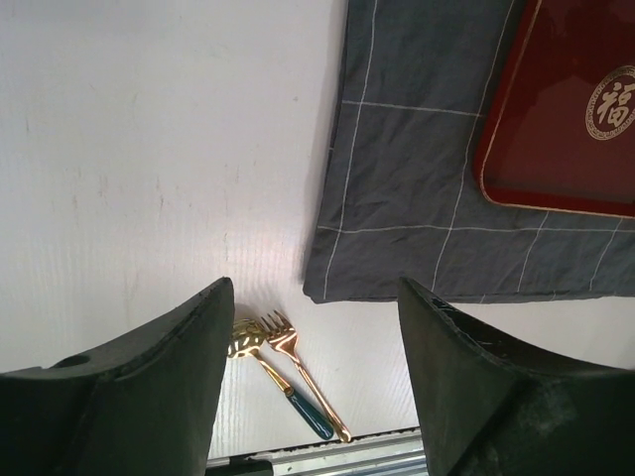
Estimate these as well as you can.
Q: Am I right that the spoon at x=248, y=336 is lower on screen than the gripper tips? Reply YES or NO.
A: YES
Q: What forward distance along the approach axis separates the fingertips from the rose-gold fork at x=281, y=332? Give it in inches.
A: 2.4 inches
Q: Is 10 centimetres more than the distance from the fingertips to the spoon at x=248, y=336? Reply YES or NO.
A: NO
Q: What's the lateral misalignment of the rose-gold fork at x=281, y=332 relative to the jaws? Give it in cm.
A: 2.9 centimetres to the left
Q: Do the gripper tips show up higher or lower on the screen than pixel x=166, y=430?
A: higher
